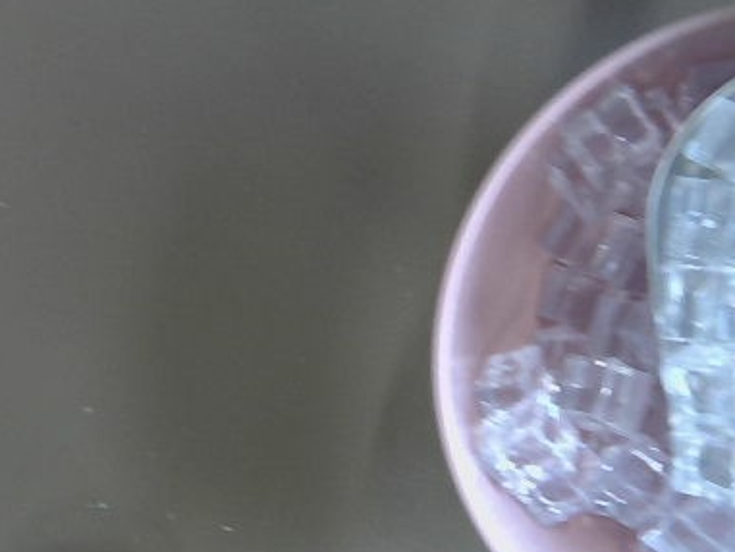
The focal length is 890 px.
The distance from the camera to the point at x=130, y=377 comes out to 36.7 cm.
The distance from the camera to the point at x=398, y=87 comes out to 35.3 cm.
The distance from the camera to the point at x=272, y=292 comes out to 36.1 cm.
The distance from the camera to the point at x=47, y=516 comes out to 37.3 cm.
